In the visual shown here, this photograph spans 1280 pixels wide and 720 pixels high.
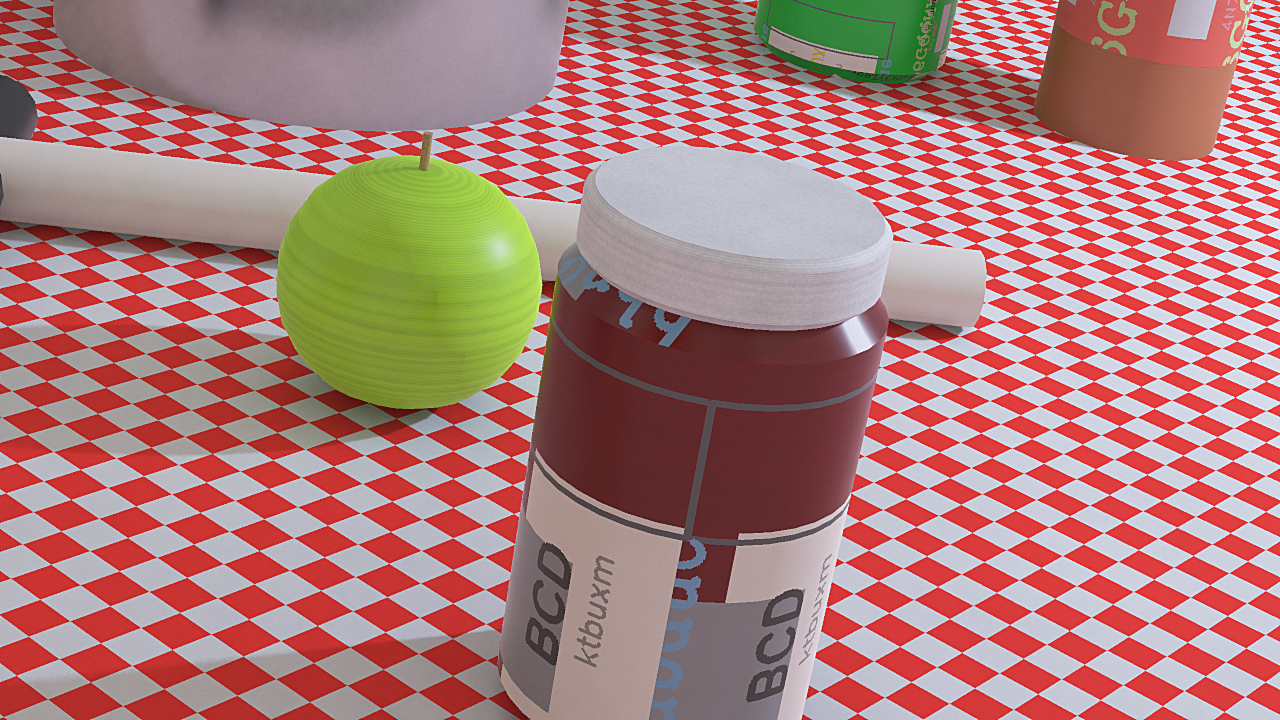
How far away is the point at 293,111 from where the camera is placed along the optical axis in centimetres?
81.2

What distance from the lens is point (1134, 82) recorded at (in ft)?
3.023

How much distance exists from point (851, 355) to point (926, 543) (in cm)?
16.2

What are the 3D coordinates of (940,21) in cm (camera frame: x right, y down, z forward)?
(12.5, -14.1, 96.7)

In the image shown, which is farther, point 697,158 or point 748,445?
point 697,158

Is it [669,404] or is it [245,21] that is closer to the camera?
[669,404]

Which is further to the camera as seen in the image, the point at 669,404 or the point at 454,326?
the point at 454,326

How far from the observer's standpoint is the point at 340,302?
0.592 meters

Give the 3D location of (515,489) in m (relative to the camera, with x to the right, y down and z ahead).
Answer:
(-0.032, 0.033, 0.596)

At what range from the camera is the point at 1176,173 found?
36.32 inches

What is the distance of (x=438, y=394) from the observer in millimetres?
608

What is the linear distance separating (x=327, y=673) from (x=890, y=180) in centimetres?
41.2

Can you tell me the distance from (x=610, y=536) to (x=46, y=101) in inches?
16.04

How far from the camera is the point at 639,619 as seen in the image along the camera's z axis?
0.469 metres

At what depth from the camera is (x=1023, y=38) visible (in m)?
1.070

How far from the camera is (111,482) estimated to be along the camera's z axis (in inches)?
22.33

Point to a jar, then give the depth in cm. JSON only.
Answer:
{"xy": [694, 439], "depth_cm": 45.1}
